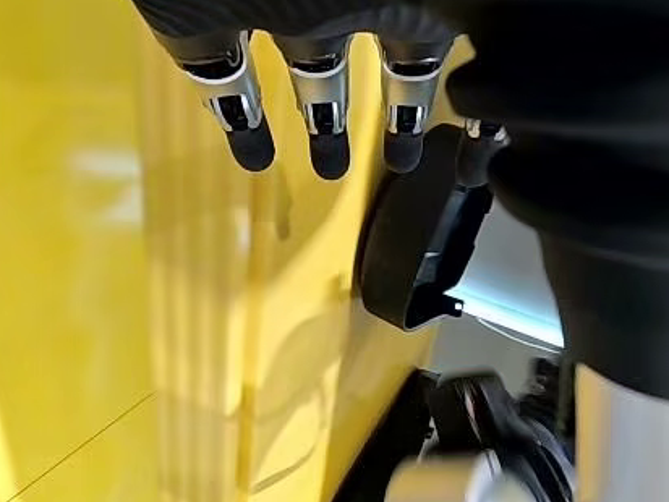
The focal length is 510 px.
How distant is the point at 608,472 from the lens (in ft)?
0.235

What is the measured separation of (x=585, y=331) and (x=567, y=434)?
0.191 metres

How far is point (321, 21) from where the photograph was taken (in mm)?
84

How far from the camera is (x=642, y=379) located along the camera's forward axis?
0.199ft

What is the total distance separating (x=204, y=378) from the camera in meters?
0.217

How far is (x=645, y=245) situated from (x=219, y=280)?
163mm

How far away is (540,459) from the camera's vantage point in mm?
215

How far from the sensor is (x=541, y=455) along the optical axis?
215mm

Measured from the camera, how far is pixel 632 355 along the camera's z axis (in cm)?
6.0

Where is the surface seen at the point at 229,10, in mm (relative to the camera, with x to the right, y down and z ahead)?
(-17, -39, 85)

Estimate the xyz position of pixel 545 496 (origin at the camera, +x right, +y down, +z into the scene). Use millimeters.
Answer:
(89, 104, 208)

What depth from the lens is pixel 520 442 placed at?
216 mm

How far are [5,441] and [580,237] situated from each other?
0.574 m

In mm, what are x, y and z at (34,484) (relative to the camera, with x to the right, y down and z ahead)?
(-312, 245, 529)

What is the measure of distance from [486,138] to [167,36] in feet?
0.312

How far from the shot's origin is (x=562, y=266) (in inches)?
2.43
